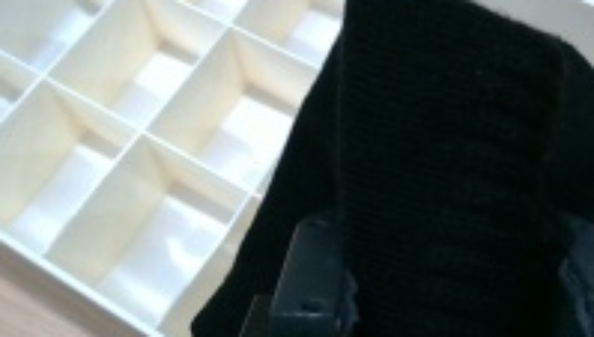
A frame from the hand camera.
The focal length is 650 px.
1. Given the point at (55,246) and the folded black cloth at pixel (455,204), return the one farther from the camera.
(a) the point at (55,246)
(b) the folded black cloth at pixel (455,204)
(a)
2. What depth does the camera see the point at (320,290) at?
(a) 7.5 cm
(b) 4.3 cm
(a)
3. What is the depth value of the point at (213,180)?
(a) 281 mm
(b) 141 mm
(a)
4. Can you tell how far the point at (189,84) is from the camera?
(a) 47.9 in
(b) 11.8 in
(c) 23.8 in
(b)
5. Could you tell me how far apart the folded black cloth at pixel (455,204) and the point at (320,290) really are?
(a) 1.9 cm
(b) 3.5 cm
(a)
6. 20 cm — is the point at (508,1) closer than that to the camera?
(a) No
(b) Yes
(a)
